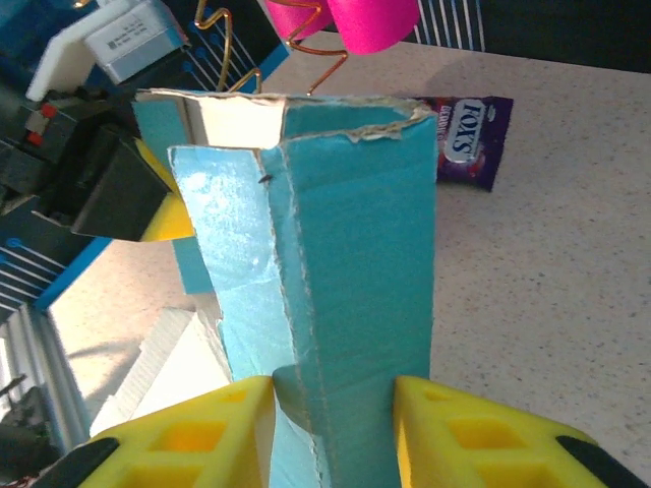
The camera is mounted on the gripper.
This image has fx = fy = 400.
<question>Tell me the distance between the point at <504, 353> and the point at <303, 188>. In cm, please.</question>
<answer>32.8 cm</answer>
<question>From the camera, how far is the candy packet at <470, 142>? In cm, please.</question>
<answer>42.9 cm</answer>
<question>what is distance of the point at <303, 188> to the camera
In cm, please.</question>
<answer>6.6 cm</answer>
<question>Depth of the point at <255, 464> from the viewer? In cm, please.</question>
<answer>7.4 cm</answer>
